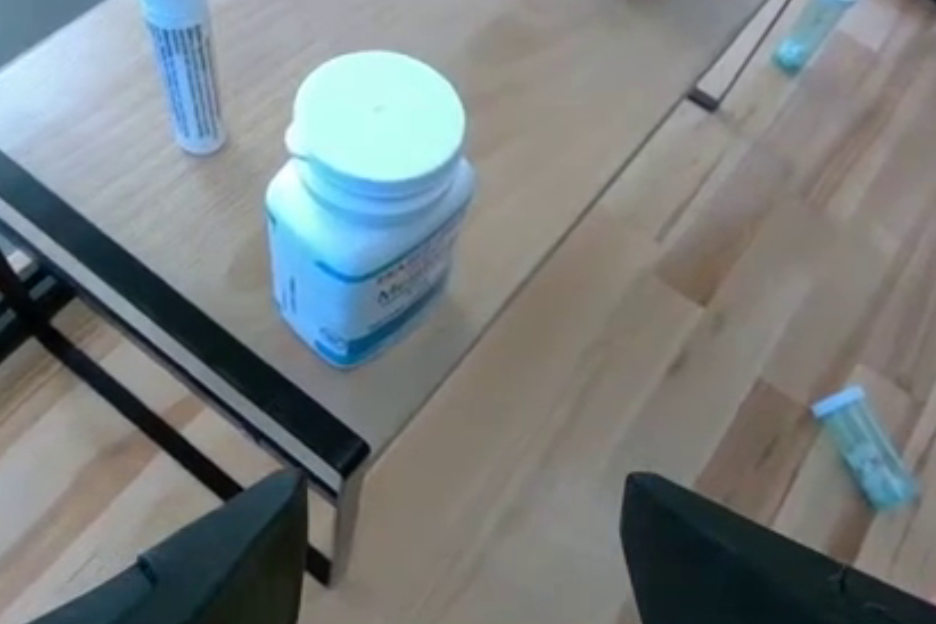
Q1. How wide is the white-capped translucent bottle at (370, 192), for grasping purposes? Answer in m. Format: JSON
A1. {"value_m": 0.049}

Q2. how far apart the slim vial at (183, 67) and the white-capped translucent bottle at (370, 192)
Answer in m. Format: JSON
A2. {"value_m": 0.102}

Q3. Depth-wise, the white-capped translucent bottle at (370, 192) or the slim vial at (183, 67): which comes first? Format: JSON
A3. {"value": "white-capped translucent bottle"}

